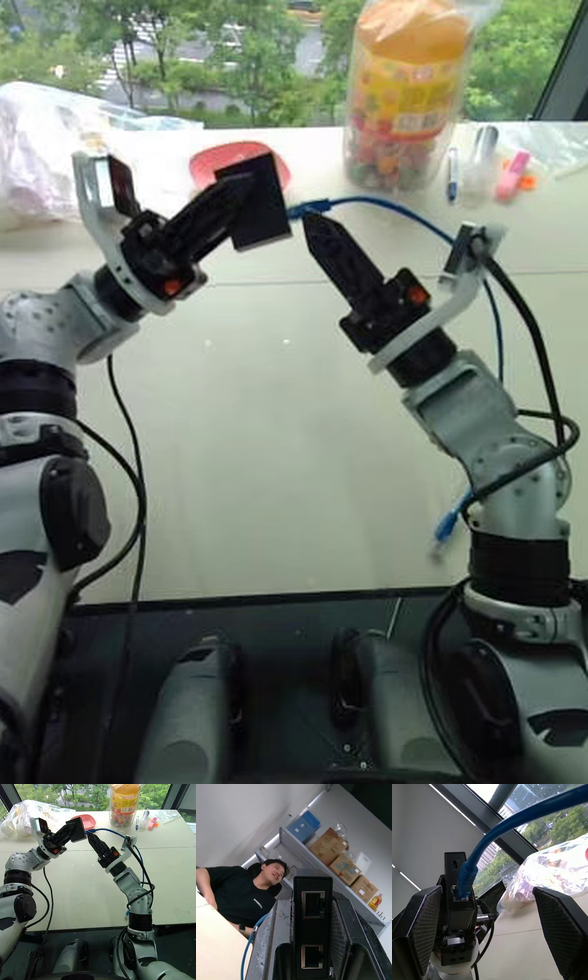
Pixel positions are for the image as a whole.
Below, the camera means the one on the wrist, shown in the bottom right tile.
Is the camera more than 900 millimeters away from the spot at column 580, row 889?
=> No
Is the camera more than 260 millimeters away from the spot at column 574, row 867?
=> Yes
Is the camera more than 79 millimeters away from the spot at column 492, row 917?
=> Yes
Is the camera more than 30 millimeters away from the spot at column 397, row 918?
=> Yes
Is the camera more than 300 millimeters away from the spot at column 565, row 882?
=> Yes
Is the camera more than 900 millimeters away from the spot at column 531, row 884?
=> No
